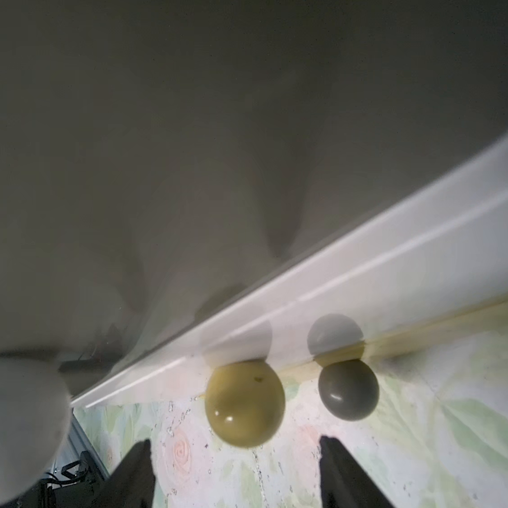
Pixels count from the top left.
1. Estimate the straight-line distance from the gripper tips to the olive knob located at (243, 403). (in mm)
around 16 millimeters
